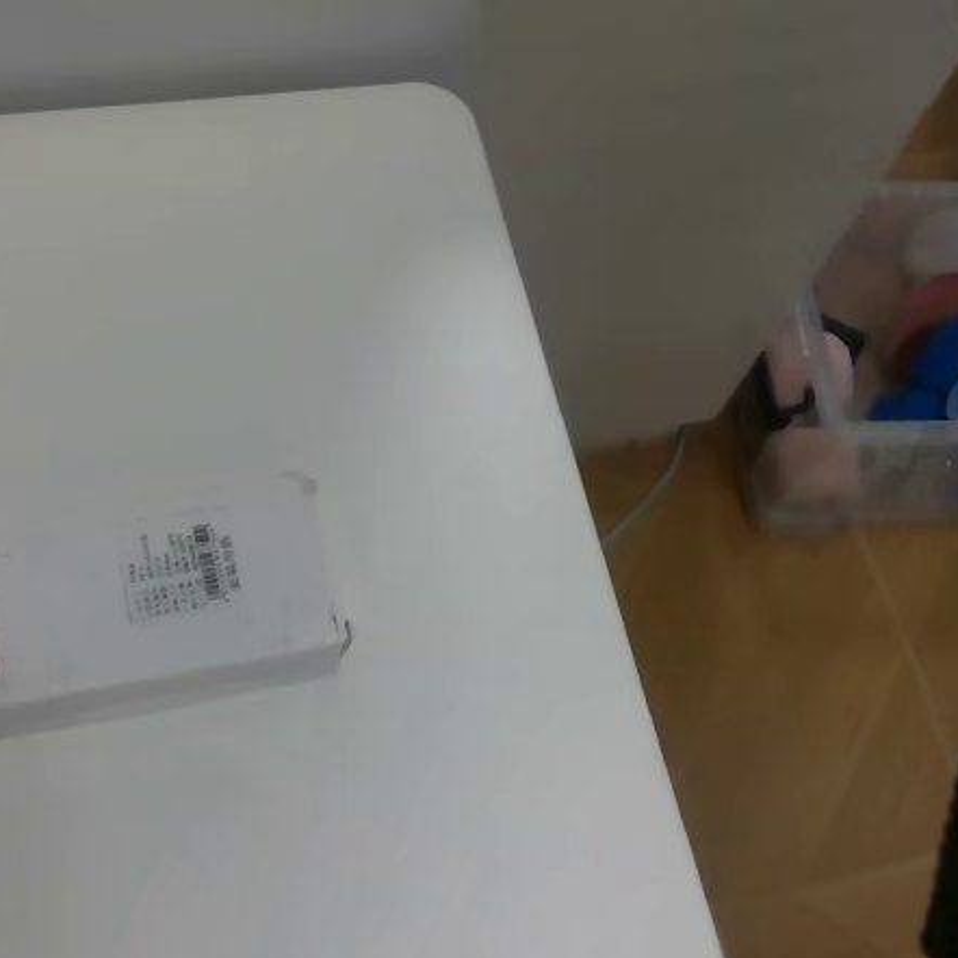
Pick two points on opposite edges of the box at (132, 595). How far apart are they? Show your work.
Real size ≈ 8.2 cm
Endpoints: (117, 507), (153, 707)
Size in pixels = √((153 − 117)² + (707 − 507)²) = 203 px
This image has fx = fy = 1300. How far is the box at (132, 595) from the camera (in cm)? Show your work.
Distance from the camera = focal length × real size / size in pixels = 1300 × 8.2 / 203 = 52.5 cm
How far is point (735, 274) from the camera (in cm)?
102.2
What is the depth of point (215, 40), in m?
0.641
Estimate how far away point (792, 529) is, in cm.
138.4
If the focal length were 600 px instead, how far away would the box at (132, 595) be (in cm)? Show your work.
Distance from the camera = focal length × real size / size in pixels = 600 × 8.2 / 203 = 24.2 cm
